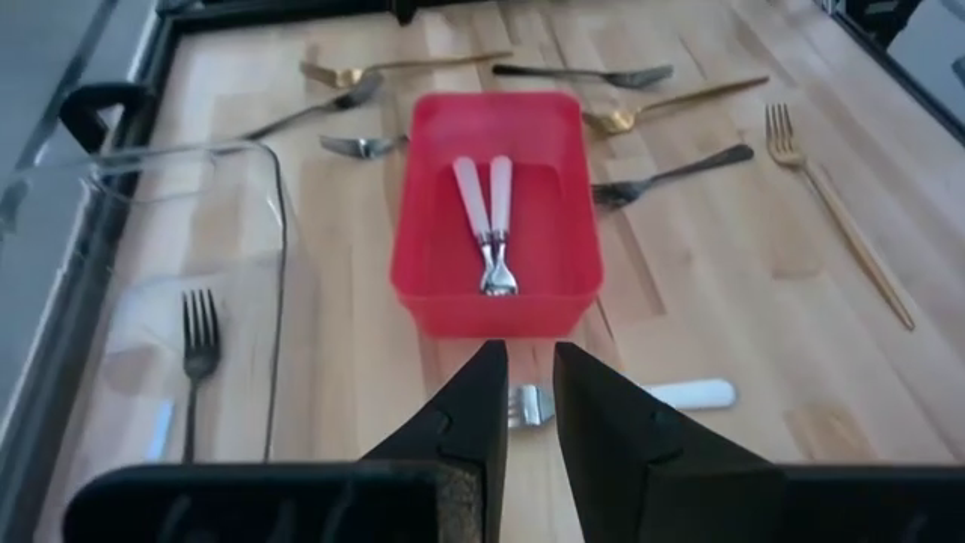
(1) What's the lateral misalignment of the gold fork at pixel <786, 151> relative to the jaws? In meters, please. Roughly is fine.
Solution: I need to move sideways to line up with the gold fork at pixel <786, 151>, and the move is 0.25 meters to the right.
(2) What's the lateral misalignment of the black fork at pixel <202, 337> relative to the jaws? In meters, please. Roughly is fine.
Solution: I need to move sideways to line up with the black fork at pixel <202, 337>, and the move is 0.21 meters to the left.
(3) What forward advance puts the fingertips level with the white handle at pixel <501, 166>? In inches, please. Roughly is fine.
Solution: The approach depth from the fingertips to the white handle at pixel <501, 166> is about 13 inches.
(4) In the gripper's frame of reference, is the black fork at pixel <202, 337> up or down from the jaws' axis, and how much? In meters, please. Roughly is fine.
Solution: For the arm to point straight at the black fork at pixel <202, 337>, its up/down shift in the gripper frame is 0.10 meters down.
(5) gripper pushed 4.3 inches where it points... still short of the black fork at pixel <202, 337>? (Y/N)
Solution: Y
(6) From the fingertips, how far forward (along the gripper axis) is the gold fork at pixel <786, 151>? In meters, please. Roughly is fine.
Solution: Ignoring sideways offset, the gold fork at pixel <786, 151> is ahead of the fingertips along the approach axis by 0.34 meters.
